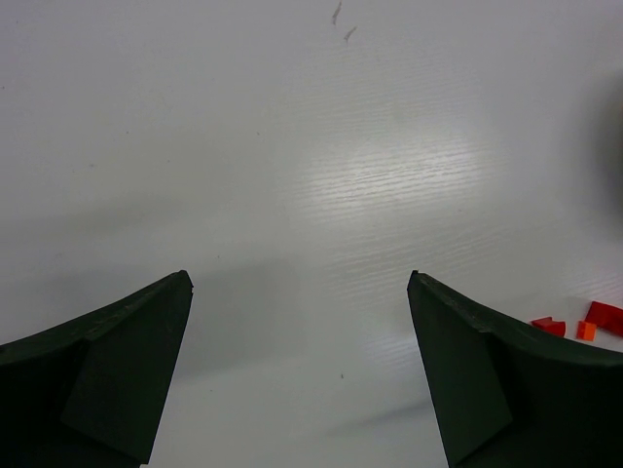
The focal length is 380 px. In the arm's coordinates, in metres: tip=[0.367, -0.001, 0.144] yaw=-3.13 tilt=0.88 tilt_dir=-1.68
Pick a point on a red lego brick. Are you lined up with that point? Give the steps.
Red lego brick: at (561, 327)
Spot straight below the gripper: (279, 259)
Error right in the picture ≈ 0.232 m
Error up in the picture ≈ -0.061 m
Picture right, in the arm's axes = (cos(yaw), sin(yaw)) = (cos(-3.13), sin(-3.13)) = (-1.000, -0.012)
Picture up, in the arm's axes = (-sin(yaw), cos(yaw)) = (0.012, -1.000)
Move = error right × picture right + error up × picture up = 0.232 × (-1.000, -0.012) + (-0.061) × (0.012, -1.000) = (-0.233, 0.058) m
Target = tip + move = (0.367, -0.001) + (-0.233, 0.058) = (0.134, 0.057) m
Length of the move = √((-0.233)² + 0.058²) = 0.240 m
Lined up (within 0.02 m)? 0.240 ≥ 0.02, so no
